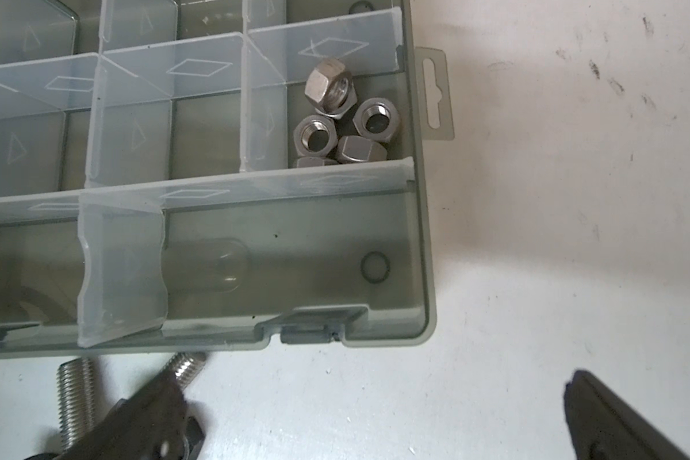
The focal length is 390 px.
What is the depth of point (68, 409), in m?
0.199
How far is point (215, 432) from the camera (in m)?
0.200
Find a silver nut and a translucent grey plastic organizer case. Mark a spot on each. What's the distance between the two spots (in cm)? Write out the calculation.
Silver nut: at (359, 149), depth ≈ 19.2 cm
Translucent grey plastic organizer case: at (79, 200), depth ≈ 17.0 cm
Offset across the image ≈ 12.5 cm
Depth offset = 19.2 − 17.0 = 2.2 cm
Straight-line distance = √(offset across the image² + depth offset²) = √(12.5² + 2.2²) = 12.7 cm
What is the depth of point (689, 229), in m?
0.189
